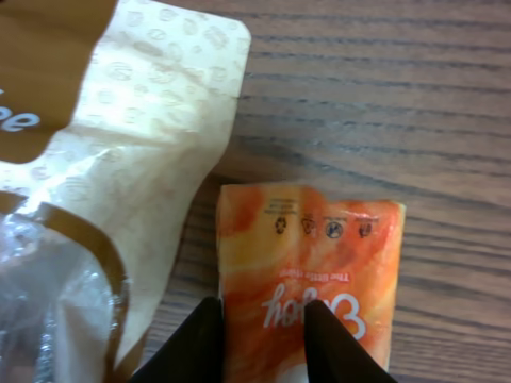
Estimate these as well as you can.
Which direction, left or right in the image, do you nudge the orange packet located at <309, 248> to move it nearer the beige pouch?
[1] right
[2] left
[2] left
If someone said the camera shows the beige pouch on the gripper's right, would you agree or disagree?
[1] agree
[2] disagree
[2] disagree
